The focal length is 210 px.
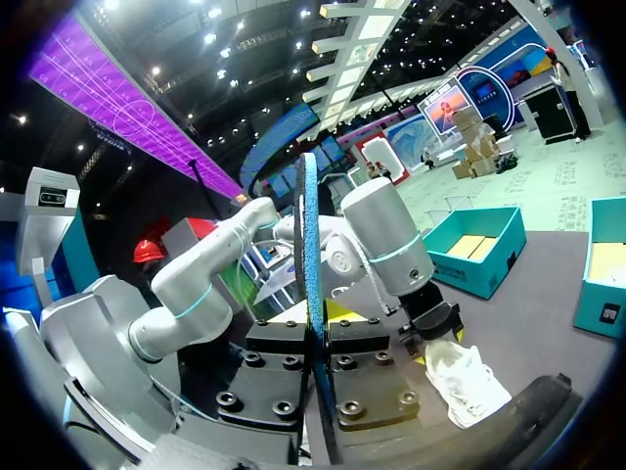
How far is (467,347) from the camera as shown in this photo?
34.8cm

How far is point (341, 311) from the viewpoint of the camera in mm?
898

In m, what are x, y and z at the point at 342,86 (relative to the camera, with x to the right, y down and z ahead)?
(1.039, -5.729, 7.180)

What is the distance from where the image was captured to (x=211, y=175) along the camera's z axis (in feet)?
25.269

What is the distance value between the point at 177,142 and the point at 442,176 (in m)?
8.659

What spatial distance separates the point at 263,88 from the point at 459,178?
668.2cm

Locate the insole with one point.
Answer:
[311, 284]

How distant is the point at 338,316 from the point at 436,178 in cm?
591.6

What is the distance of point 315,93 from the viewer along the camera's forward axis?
23.138 feet

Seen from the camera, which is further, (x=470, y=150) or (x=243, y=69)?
(x=243, y=69)

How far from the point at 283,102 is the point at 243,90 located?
187.6cm

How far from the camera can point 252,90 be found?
5791 mm

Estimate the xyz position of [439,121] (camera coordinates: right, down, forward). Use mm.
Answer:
(4766, -4039, 6369)

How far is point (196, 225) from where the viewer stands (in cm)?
513.0

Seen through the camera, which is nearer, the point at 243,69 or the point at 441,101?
the point at 243,69

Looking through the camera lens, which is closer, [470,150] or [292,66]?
[470,150]

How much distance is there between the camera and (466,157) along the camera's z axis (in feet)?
12.106

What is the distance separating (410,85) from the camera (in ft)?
23.659
